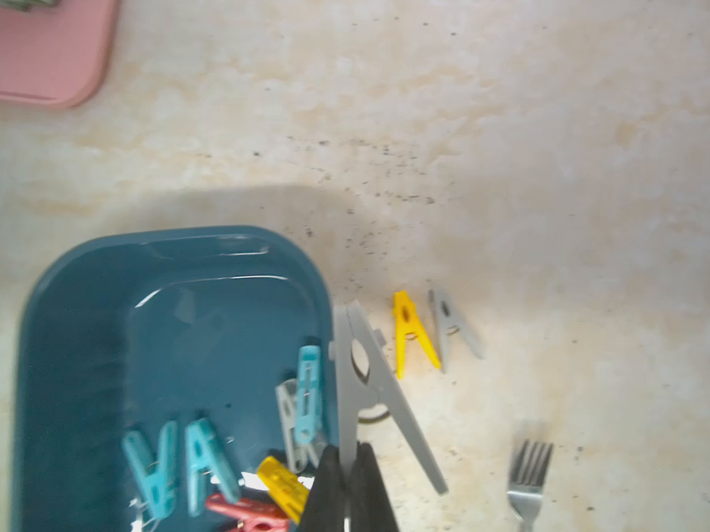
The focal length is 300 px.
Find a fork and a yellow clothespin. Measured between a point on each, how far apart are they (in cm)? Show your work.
Fork: pixel (527, 474), depth ≈ 20.6 cm
Yellow clothespin: pixel (410, 325), depth ≈ 20.6 cm
Gap in the image plane ≈ 12.3 cm
Depth gap = 20.6 − 20.6 = 0.0 cm
Distance = √(gap in the image plane² + depth gap²) = √(12.3² + 0.0²) = 12.3 cm
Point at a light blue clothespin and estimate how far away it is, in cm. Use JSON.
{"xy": [207, 459], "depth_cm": 19.8}
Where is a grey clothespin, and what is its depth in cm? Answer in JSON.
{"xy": [452, 323], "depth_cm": 21.5}
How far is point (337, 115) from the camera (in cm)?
23.1
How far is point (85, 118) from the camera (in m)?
0.235
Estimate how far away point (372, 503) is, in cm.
6.8
